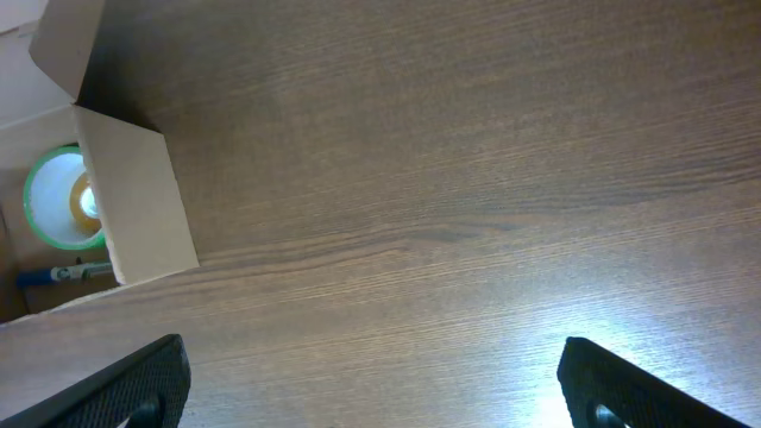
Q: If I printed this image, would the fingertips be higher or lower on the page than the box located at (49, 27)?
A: Lower.
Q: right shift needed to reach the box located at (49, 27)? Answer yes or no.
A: No.
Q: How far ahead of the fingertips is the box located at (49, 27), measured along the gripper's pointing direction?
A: 23.7 cm.
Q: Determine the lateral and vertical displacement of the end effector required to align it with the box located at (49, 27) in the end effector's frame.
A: 24.1 cm to the left, 7.8 cm up.
